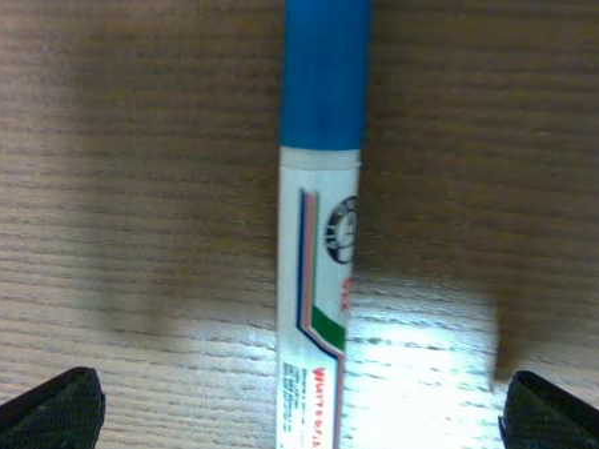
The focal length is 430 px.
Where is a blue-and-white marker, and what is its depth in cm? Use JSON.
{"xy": [326, 40], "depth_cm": 7.0}
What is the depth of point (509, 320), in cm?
9.6
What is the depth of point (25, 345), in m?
0.116
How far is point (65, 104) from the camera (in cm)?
9.4
